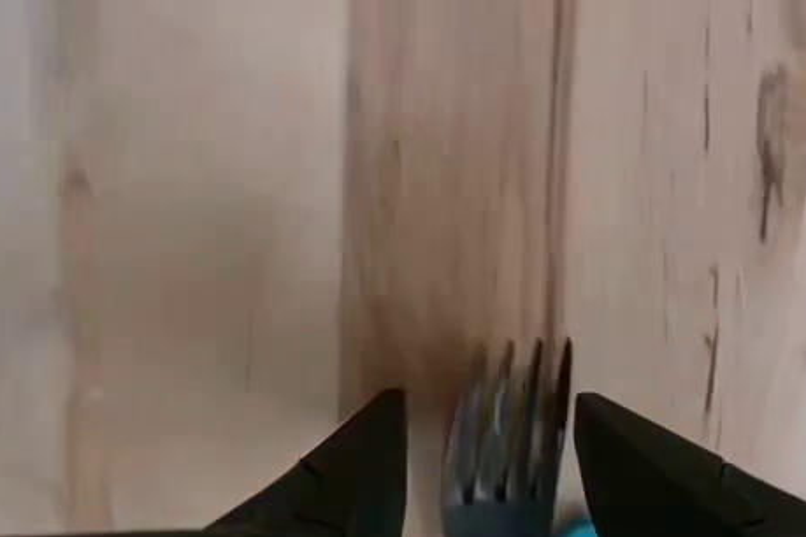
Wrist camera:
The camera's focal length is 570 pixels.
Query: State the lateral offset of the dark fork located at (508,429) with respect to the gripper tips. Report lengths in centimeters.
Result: Right by 0.1 centimetres.
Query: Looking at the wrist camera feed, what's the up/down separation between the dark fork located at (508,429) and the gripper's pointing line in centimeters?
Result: Down by 0.7 centimetres.
